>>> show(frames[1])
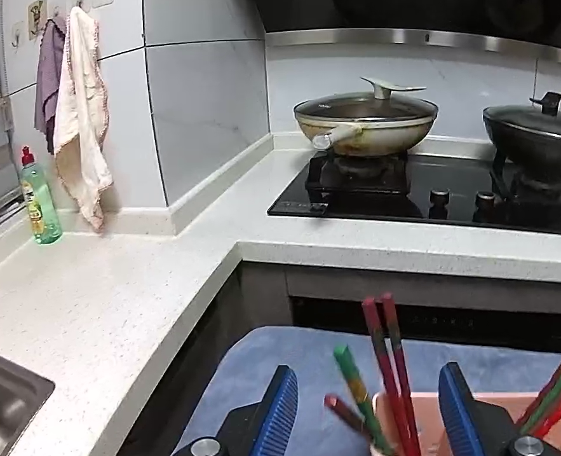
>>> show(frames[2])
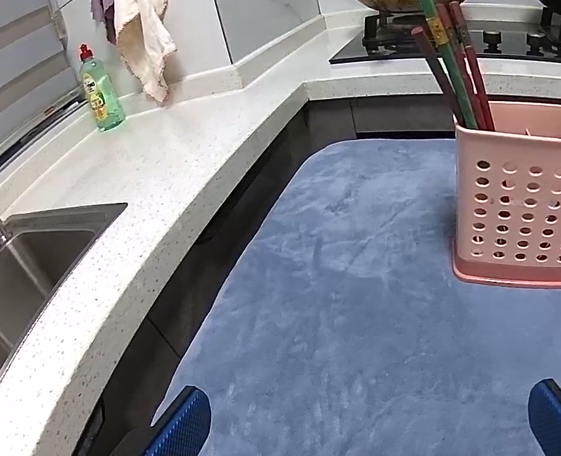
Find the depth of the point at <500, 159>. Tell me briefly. Roughly 9.2 inches from the viewpoint.
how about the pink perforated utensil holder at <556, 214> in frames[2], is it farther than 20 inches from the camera no
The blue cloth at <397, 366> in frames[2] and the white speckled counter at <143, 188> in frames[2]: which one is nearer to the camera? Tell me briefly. The blue cloth, by the look of it.
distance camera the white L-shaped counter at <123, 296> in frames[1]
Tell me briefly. Maybe 22.9 inches.
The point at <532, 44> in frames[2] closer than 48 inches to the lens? yes
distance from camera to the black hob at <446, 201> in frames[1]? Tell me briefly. Roughly 27.6 inches.
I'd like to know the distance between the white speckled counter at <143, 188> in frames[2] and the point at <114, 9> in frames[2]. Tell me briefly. Looks like 17.8 inches.
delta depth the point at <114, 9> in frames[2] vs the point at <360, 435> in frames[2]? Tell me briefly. Looks like 16.8 inches.
